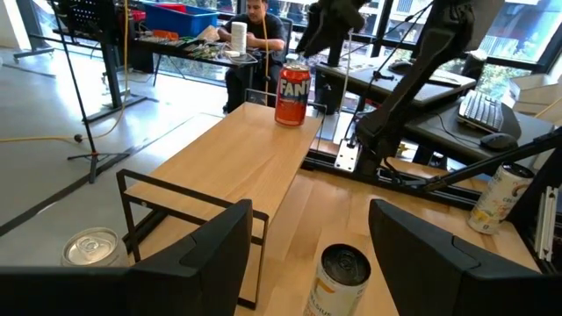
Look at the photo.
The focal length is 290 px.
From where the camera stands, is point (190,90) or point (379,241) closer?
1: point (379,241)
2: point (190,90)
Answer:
1
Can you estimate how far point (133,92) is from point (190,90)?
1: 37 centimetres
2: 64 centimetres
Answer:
2
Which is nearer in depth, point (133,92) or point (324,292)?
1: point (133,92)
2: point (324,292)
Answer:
2
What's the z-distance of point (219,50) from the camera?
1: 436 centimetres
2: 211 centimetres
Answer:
2
